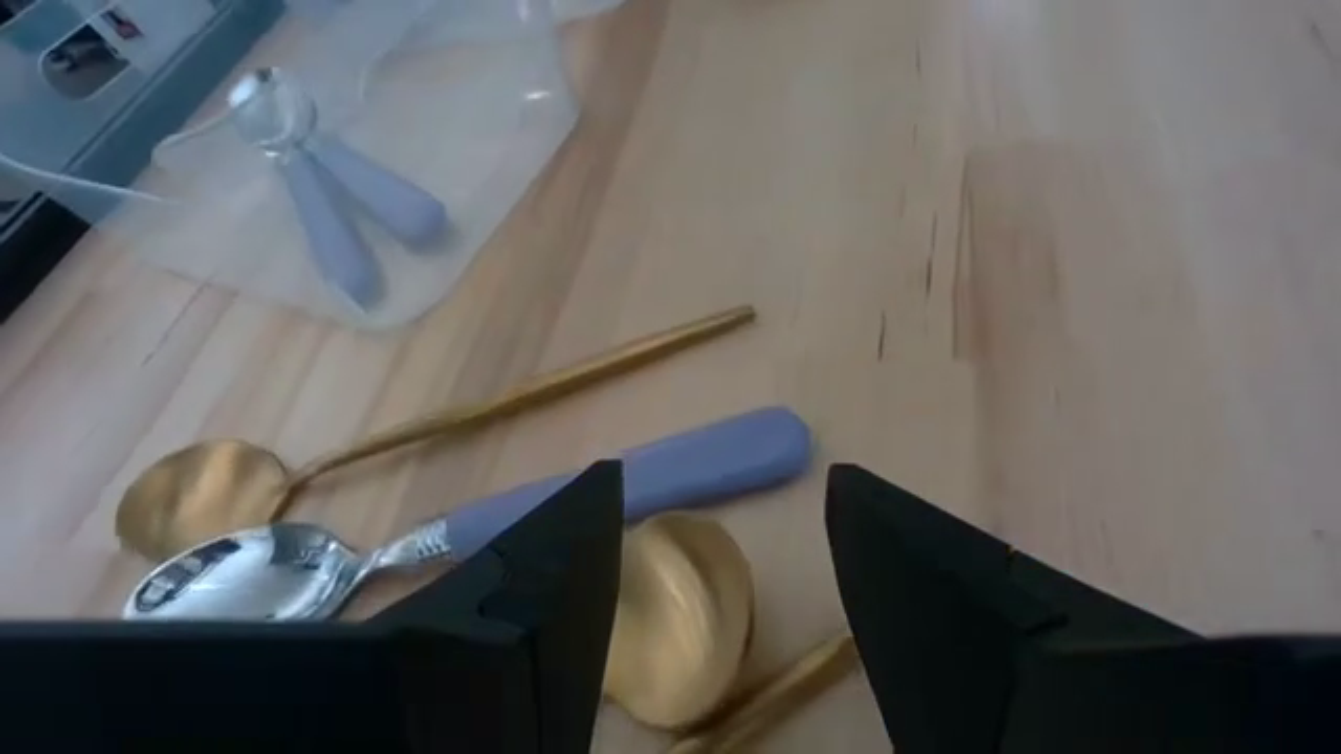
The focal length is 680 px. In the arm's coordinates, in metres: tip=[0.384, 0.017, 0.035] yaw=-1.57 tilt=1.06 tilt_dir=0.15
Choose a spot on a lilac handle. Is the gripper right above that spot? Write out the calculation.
Lilac handle: pixel (738, 457)
Spot straight below the gripper: (776, 600)
Gap right in the picture ≈ -0.004 m
Gap up in the picture ≈ 0.031 m
Picture right, in the arm's axes = (cos(yaw), sin(yaw)) = (cos(-1.57), sin(-1.57)) = (0.001, -1.000)
Picture up, in the arm's axes = (-sin(yaw), cos(yaw)) = (1.000, 0.001)
Move = gap right * picture right + gap up * picture up = -0.004 * (0.001, -1.000) + 0.031 * (1.000, 0.001) = (0.031, 0.004) m
New position = tip + move = (0.384, 0.017) + (0.031, 0.004) = (0.415, 0.021) m
Distance to move = sqrt(0.031^2 + 0.004^2) = 0.031 m
Lined up (within 0.02 m)? 0.031 >= 0.02, so no
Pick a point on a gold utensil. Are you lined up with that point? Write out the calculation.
Gold utensil: pixel (830, 660)
Spot straight below the gripper: (776, 600)
Gap right in the picture ≈ 0.010 m
Gap up in the picture ≈ -0.013 m
Picture right, in the arm's axes = (cos(yaw), sin(yaw)) = (cos(-1.57), sin(-1.57)) = (0.001, -1.000)
Picture up, in the arm's axes = (-sin(yaw), cos(yaw)) = (1.000, 0.001)
Move = gap right * picture right + gap up * picture up = 0.010 * (0.001, -1.000) + (-0.013) * (1.000, 0.001) = (-0.013, -0.010) m
New position = tip + move = (0.384, 0.017) + (-0.013, -0.010) = (0.371, 0.007) m
Distance to move = sqrt((-0.013)^2 + (-0.010)^2) = 0.016 m
Lined up (within 0.02 m)? 0.016 < 0.02, so yes
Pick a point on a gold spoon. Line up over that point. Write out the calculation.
Gold spoon: pixel (221, 489)
Spot straight below the gripper: (776, 600)
Gap right in the picture ≈ -0.144 m
Gap up in the picture ≈ 0.039 m
Picture right, in the arm's axes = (cos(yaw), sin(yaw)) = (cos(-1.57), sin(-1.57)) = (0.001, -1.000)
Picture up, in the arm's axes = (-sin(yaw), cos(yaw)) = (1.000, 0.001)
Move = gap right * picture right + gap up * picture up = -0.144 * (0.001, -1.000) + 0.039 * (1.000, 0.001) = (0.039, 0.144) m
New position = tip + move = (0.384, 0.017) + (0.039, 0.144) = (0.423, 0.161) m
Distance to move = sqrt(0.039^2 + 0.144^2) = 0.149 m
Already lined up (within 0.02 m)? 0.149 >= 0.02, so no
